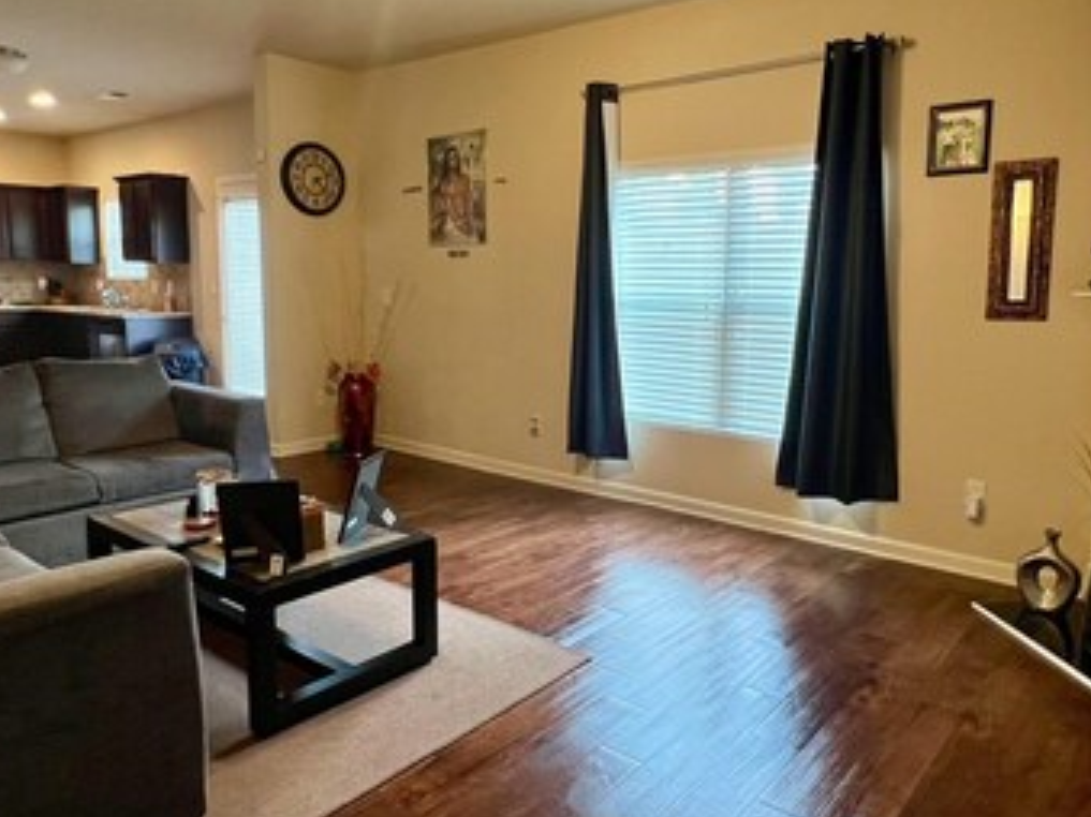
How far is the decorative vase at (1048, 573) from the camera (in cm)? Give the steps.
Edge pixels: (1053, 526), (1053, 619)
Actual size ≈ 32.9 cm
Size in the image = 619 - 526 = 93 px
Focal length ≈ 820 px
Depth = focal length · actual size / size in the image = 820 · 32.9 / 93 = 290.1 cm
